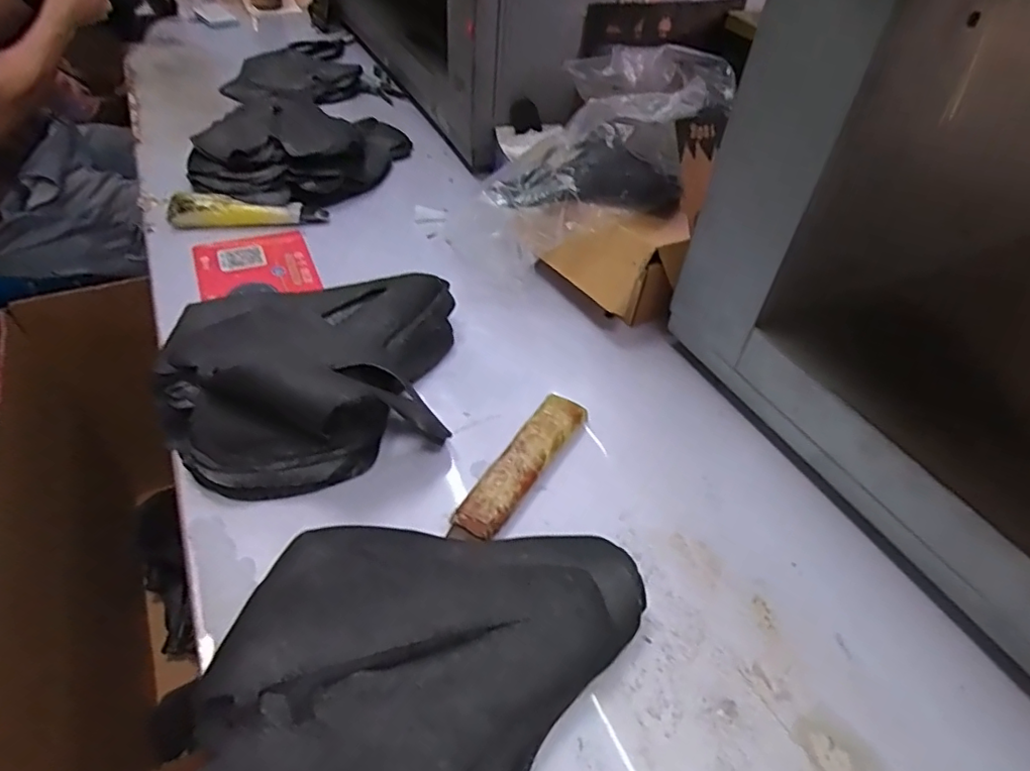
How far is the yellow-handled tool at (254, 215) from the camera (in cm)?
69.4
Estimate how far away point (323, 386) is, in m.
0.45
